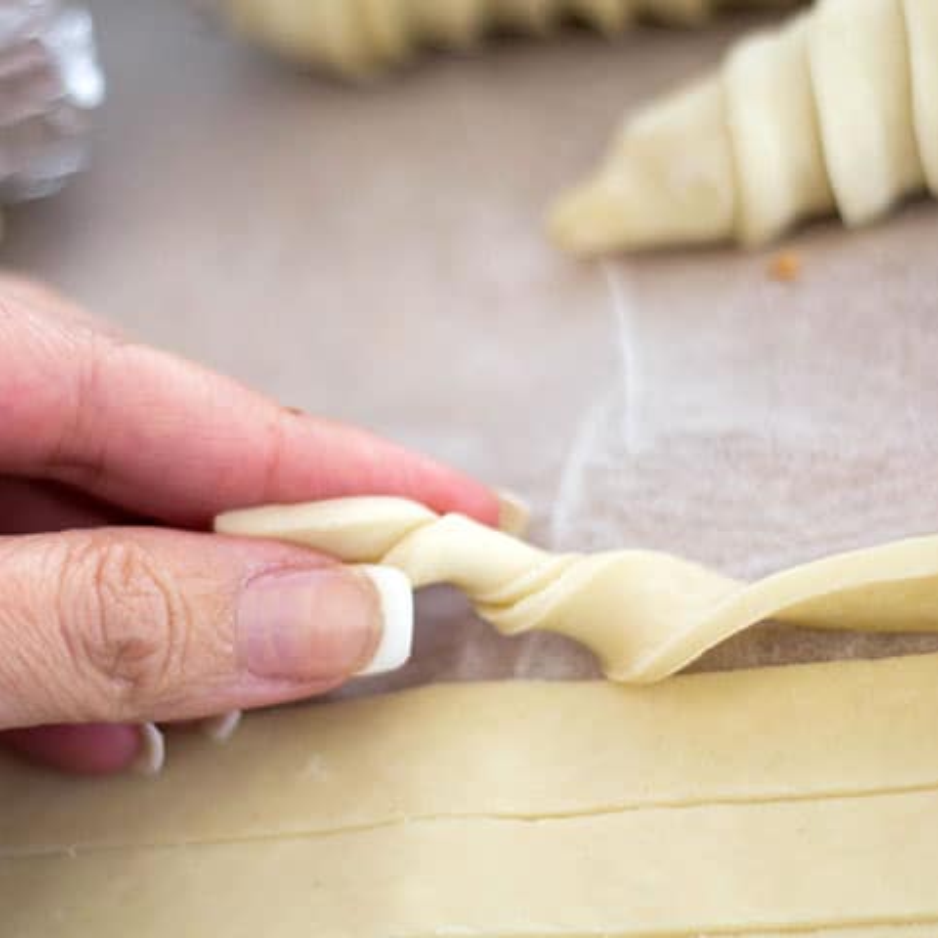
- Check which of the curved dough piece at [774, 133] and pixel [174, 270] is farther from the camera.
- Pixel [174, 270] lies farther out.
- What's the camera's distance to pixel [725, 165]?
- Around 26.0 cm.
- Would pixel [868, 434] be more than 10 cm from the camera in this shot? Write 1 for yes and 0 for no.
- 1
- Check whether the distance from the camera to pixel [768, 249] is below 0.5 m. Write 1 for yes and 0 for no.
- 1
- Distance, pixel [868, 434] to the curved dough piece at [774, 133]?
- Around 4.2 cm.
